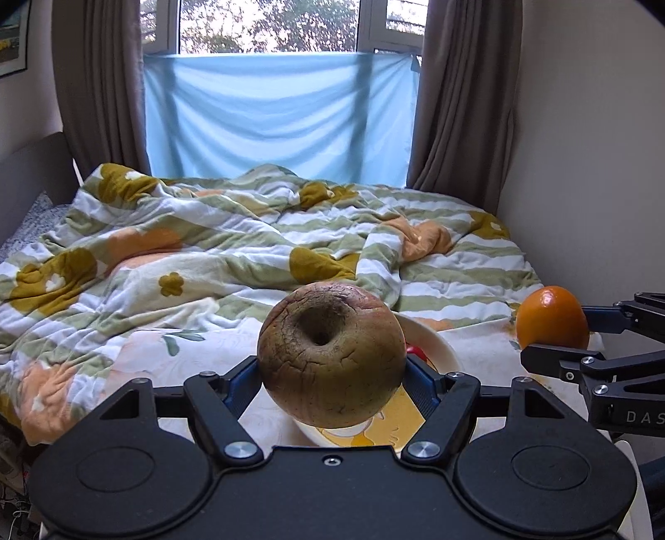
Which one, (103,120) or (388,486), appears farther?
(103,120)

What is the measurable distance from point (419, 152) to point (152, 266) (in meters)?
1.161

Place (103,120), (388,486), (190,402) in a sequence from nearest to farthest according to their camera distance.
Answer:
1. (388,486)
2. (190,402)
3. (103,120)

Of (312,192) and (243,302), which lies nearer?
(243,302)

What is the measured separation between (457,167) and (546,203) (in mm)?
476

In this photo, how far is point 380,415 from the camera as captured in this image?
0.299m

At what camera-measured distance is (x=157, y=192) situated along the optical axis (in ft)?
2.701

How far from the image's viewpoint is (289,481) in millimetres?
53

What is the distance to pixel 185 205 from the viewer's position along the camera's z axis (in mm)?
794

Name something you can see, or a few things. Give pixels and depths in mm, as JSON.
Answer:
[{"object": "plate", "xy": [432, 337], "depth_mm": 351}, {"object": "apple", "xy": [331, 356], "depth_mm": 116}]

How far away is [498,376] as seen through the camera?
34.4 cm

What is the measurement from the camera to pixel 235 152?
1321mm

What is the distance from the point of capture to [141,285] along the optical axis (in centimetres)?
63.7

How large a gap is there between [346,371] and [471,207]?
4.152 feet

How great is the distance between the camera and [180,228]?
2.577 feet

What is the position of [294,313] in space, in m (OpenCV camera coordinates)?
(-0.016, 0.010, 0.129)

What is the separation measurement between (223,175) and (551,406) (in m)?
1.556

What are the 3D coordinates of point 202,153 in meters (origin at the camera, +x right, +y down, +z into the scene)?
(-0.629, -0.666, 1.305)
